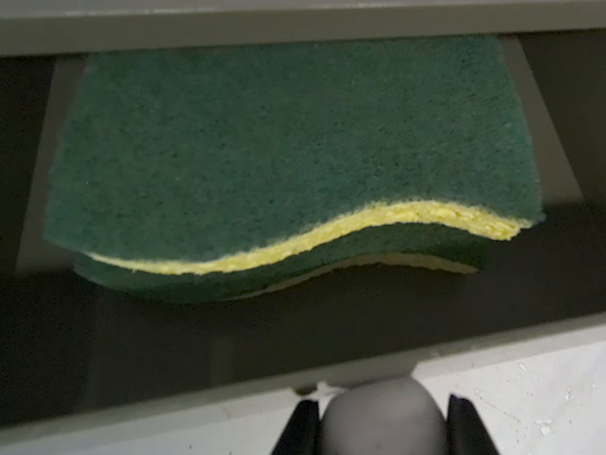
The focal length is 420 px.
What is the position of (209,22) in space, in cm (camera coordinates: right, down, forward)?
(-2.1, -4.4, 9.9)

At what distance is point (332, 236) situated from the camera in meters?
0.095

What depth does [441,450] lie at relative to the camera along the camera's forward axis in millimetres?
83

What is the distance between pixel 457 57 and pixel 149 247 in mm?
84

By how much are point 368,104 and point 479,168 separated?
0.099 feet

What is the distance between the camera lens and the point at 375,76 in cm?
10.0

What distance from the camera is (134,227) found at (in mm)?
92

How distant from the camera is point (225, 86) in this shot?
0.327ft

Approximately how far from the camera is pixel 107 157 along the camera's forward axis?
96 millimetres

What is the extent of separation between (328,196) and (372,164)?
0.49 inches

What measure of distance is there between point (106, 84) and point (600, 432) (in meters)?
0.318

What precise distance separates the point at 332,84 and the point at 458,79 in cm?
3.3

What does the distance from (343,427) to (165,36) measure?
0.287ft

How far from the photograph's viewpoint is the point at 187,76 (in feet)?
0.331

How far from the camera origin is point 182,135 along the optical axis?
97 mm

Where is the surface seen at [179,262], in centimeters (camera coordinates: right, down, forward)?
(-2.3, 0.6, 9.0)

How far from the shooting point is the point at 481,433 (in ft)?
0.266

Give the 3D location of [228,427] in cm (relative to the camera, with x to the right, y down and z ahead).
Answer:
(-3.9, 10.6, 26.8)
